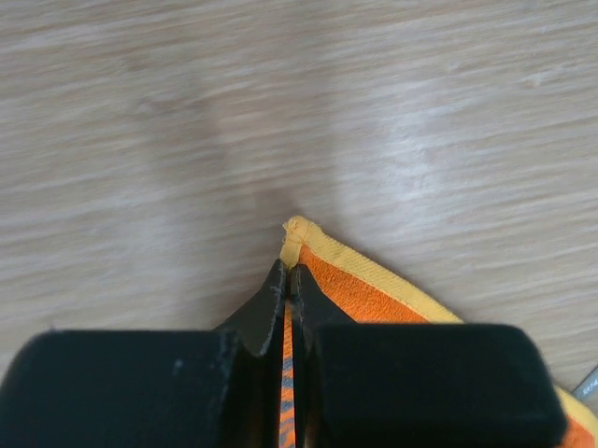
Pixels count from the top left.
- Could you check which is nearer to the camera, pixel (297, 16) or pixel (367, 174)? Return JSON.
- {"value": "pixel (297, 16)"}
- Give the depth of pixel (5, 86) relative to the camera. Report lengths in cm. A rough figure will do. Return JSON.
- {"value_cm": 14}
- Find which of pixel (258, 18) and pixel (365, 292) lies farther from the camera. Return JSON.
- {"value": "pixel (365, 292)"}
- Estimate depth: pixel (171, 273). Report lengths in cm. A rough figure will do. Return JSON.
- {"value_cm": 17}
